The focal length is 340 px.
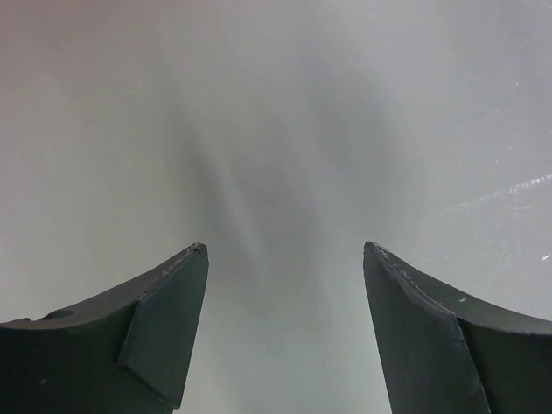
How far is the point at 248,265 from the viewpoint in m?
0.207

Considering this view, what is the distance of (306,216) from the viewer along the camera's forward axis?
0.643 feet

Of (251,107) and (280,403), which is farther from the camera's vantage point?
(280,403)

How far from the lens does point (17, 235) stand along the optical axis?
0.237 metres

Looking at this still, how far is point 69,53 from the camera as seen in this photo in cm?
20.6

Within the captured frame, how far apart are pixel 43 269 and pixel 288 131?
0.194 meters

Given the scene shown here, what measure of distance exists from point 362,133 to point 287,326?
0.123 metres

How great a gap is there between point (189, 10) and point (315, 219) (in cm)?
13.5

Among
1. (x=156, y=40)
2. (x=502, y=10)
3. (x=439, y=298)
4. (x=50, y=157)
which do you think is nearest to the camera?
(x=439, y=298)

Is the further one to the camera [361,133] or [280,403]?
[280,403]

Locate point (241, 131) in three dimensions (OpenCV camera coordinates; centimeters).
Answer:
(-2.0, -4.3, 19.4)

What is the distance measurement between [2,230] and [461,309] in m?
0.284

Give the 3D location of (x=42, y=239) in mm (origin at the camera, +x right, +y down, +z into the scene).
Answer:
(-159, 22, 233)

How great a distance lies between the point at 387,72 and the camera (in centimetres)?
17.7

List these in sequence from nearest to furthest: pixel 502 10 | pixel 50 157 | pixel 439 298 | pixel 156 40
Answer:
pixel 439 298 < pixel 502 10 < pixel 156 40 < pixel 50 157

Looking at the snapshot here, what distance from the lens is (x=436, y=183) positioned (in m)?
0.182

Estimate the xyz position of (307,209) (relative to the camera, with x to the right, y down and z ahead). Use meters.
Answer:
(0.018, 0.002, 0.195)

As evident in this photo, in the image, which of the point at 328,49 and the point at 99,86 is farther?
the point at 99,86

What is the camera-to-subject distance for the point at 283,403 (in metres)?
0.219

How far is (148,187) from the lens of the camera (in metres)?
0.210

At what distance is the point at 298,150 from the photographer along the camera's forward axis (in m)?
0.190

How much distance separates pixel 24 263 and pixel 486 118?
0.997ft

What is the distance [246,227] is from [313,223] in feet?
0.131
